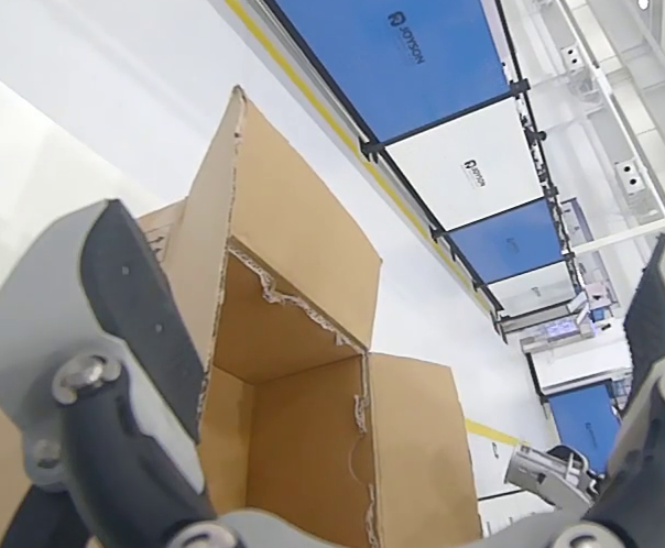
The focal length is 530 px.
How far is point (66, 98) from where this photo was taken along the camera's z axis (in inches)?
50.74

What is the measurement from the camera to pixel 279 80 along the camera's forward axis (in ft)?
7.778

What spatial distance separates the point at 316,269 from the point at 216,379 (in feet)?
0.594

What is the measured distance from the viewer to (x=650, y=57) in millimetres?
5892

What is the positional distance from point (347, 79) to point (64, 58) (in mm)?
1634

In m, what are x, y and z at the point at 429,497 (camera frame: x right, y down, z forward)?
(0.099, 0.226, 0.546)

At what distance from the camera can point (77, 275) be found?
0.298 ft

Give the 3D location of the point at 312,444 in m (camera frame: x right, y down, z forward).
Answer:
(-0.020, 0.178, 0.579)

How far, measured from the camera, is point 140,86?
1534mm

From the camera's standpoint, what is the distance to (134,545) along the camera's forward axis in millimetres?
71

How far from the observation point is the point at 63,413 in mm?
81

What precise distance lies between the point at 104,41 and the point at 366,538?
1.455 meters

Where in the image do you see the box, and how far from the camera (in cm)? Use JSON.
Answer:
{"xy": [300, 402], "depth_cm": 61.2}

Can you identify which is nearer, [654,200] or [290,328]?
[290,328]

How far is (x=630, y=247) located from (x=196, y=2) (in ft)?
17.614

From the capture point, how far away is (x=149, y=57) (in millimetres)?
1599

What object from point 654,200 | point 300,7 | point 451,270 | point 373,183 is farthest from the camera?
point 654,200

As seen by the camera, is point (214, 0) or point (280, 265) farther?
point (214, 0)
